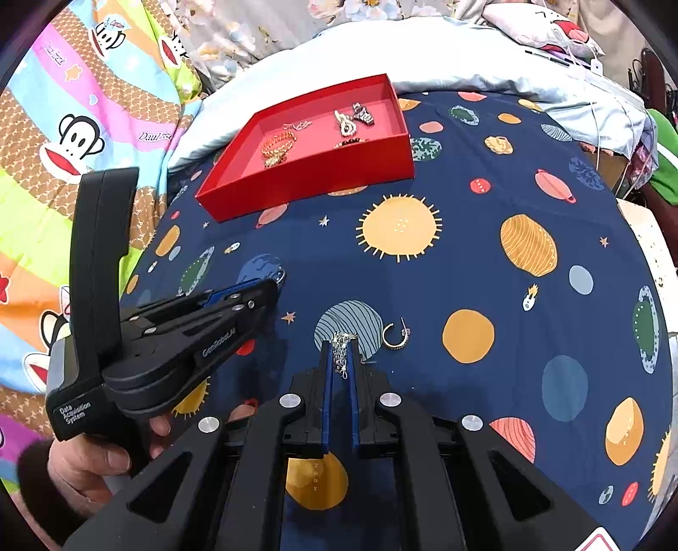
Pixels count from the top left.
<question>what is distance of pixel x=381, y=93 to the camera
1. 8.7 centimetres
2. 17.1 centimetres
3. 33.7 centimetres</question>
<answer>3. 33.7 centimetres</answer>
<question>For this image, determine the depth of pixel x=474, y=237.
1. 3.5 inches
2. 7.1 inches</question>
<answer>2. 7.1 inches</answer>
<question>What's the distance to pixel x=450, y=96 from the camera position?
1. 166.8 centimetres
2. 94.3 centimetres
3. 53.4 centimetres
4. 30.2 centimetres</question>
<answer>4. 30.2 centimetres</answer>
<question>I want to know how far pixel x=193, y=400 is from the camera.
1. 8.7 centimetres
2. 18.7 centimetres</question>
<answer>2. 18.7 centimetres</answer>
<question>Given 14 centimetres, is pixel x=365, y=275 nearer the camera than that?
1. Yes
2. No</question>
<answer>2. No</answer>
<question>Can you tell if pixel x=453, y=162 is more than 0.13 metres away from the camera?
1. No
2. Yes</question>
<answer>2. Yes</answer>
